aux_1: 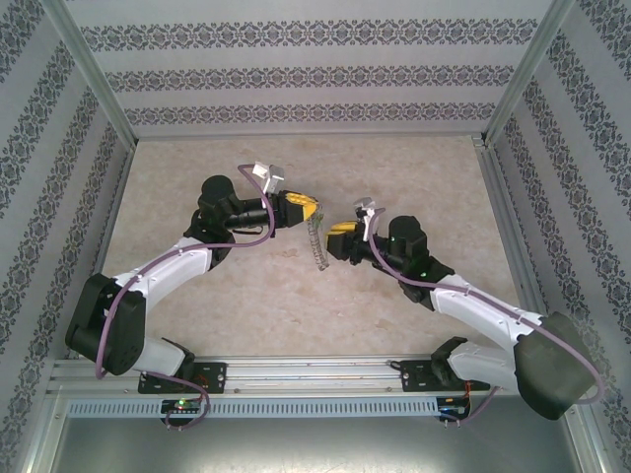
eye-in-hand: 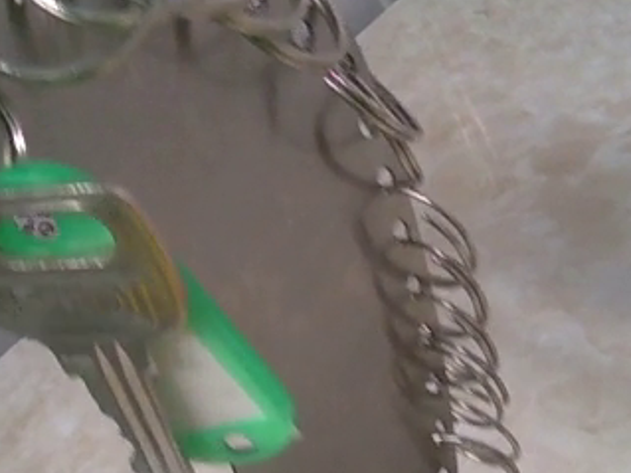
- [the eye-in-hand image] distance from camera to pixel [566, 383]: 353 mm.
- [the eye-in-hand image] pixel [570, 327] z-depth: 377 mm.
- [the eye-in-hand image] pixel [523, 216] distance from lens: 459 mm.
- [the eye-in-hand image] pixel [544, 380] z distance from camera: 360 mm.
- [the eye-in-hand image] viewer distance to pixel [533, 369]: 369 mm.
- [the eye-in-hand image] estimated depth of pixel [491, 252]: 448 mm.
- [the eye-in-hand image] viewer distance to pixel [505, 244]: 448 mm.
